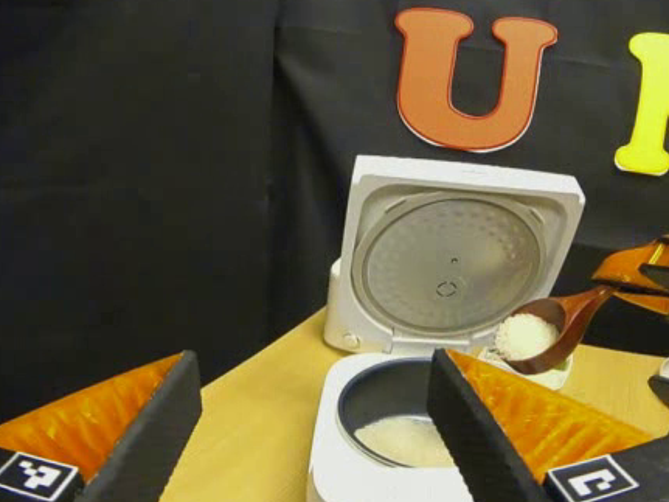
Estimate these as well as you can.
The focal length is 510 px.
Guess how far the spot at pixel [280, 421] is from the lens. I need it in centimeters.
Roughly 55.6 cm.
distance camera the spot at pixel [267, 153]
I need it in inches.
Around 38.7 in.
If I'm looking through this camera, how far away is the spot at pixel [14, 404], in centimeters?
It's about 71.1 cm away.
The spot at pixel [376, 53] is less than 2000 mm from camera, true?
yep
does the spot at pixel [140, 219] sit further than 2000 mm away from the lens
nope
